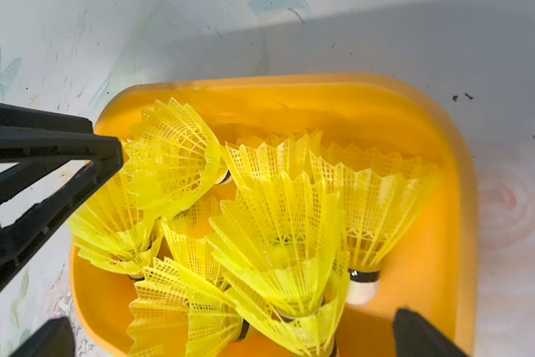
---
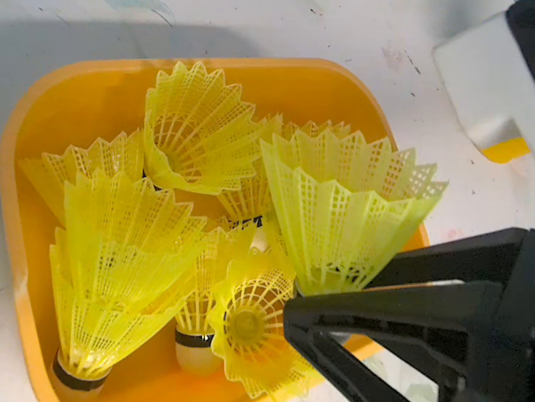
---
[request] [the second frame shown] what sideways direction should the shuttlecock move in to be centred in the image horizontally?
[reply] left
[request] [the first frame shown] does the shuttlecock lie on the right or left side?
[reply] left
